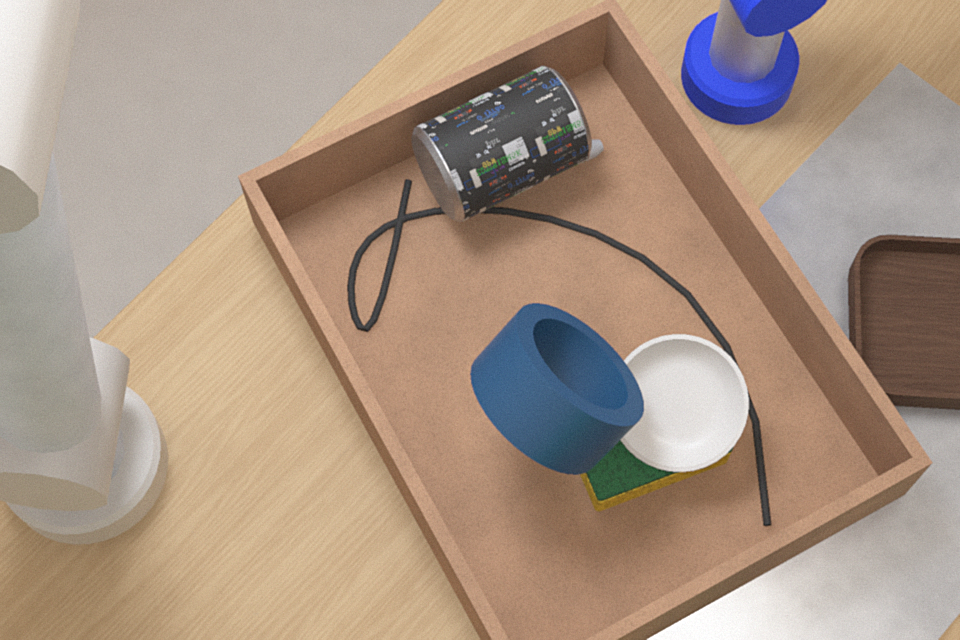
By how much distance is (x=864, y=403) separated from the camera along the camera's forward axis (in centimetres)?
103.5

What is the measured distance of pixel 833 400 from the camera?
1.084 meters

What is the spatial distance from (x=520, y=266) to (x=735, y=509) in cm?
23.1

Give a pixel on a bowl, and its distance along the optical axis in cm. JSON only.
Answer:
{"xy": [686, 403], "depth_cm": 104.5}

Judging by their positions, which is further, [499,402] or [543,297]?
[543,297]

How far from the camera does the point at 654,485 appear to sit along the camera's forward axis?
105.5cm

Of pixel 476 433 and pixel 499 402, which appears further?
pixel 476 433

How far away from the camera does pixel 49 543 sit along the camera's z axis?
106.6 centimetres

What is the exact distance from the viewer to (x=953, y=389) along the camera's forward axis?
1.096m

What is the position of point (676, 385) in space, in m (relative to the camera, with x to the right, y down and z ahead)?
(0.131, 0.044, 1.046)

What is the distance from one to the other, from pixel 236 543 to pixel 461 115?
1.086ft

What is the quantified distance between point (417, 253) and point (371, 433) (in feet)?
0.486

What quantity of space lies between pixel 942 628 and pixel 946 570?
3.9 centimetres

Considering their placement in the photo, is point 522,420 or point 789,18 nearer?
point 522,420

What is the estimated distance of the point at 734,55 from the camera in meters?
1.127

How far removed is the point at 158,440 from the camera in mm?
1060

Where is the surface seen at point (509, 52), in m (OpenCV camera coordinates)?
(0.021, -0.190, 1.119)

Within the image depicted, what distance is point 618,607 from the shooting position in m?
1.041
